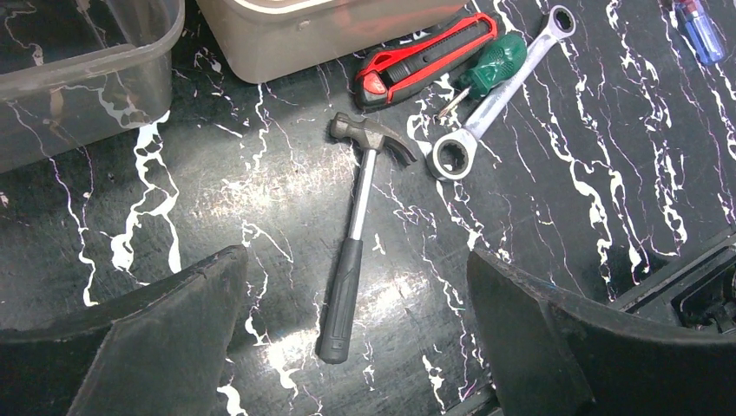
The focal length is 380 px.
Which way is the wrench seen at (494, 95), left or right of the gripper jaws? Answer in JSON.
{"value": "right"}
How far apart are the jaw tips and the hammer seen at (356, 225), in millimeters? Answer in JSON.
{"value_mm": 107}
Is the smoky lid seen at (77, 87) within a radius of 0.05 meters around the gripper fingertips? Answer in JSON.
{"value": false}
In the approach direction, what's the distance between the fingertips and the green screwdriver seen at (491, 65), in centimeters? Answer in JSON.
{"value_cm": 19.7}
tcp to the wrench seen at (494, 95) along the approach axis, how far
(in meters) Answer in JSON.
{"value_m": 0.194}
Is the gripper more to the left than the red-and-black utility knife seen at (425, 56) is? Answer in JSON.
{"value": true}
